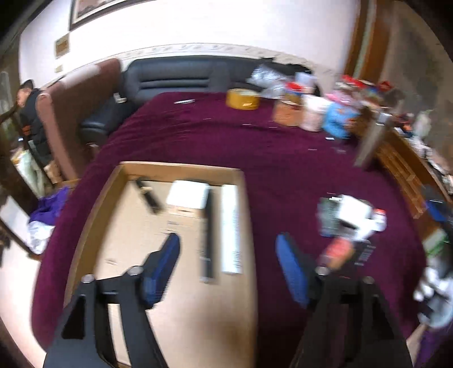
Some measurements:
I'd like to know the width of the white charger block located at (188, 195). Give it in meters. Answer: ~0.055 meters
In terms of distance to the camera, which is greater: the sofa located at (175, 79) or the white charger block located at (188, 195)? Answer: The sofa
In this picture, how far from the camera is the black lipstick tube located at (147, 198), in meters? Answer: ~0.239 meters
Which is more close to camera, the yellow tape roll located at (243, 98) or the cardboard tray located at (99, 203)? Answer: The cardboard tray
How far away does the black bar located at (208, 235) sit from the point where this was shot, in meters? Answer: ~0.216 meters
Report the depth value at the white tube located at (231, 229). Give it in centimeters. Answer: ~22.6 centimeters
